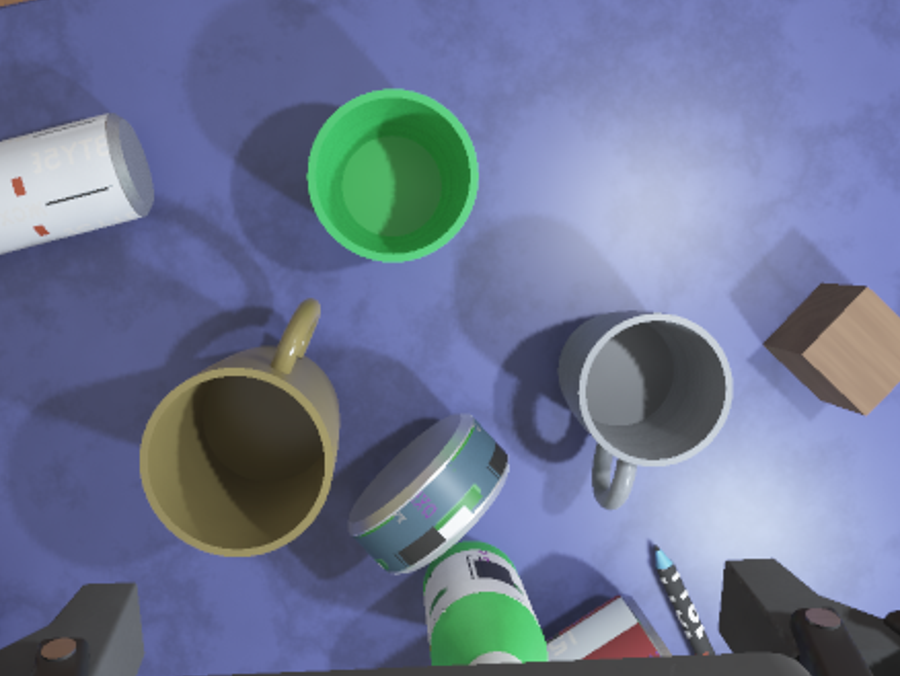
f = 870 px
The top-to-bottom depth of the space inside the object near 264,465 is 10.2 cm.
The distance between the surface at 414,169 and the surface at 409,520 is 18.6 cm.
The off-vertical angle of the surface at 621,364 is 90 deg.
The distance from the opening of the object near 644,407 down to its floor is 6.4 cm.
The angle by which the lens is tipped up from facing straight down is 7 deg.
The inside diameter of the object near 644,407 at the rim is 6.6 cm.
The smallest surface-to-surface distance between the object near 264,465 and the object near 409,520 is 2.3 cm.
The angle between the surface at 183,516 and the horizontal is 89 deg.
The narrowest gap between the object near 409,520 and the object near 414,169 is 8.3 cm.
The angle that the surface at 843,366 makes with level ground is 0 deg.
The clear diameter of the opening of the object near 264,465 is 7.5 cm.
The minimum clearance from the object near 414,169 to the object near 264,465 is 2.9 cm.
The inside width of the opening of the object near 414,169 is 7.2 cm.
